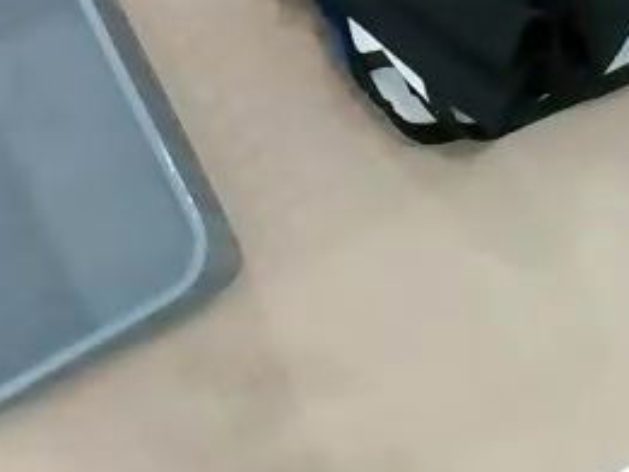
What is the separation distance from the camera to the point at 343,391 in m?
0.446

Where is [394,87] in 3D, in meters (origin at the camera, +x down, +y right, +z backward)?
(-0.072, 0.038, -0.419)

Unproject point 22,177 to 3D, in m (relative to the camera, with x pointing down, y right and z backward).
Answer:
(-0.035, -0.163, -0.471)

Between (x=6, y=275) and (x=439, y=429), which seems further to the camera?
(x=6, y=275)

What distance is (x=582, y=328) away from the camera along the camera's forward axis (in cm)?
43.4

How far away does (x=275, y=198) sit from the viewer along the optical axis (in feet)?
1.502

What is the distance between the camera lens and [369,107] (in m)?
0.456

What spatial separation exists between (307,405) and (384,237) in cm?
9.6

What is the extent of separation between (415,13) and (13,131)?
23.7 cm

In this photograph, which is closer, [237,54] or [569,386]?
[569,386]

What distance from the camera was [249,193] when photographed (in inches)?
18.10

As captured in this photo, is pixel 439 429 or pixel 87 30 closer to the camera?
pixel 439 429

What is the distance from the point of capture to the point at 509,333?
17.26 inches

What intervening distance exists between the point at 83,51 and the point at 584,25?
0.879 feet

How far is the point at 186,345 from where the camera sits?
45.7 cm

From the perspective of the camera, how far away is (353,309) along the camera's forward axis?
0.449 m

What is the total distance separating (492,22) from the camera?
36.3cm

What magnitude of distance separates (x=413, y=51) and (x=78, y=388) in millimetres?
253

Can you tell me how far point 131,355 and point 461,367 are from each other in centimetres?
17.6

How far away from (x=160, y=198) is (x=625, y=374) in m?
0.262

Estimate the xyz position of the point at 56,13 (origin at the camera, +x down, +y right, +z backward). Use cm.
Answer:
(-13.0, -14.7, -47.6)
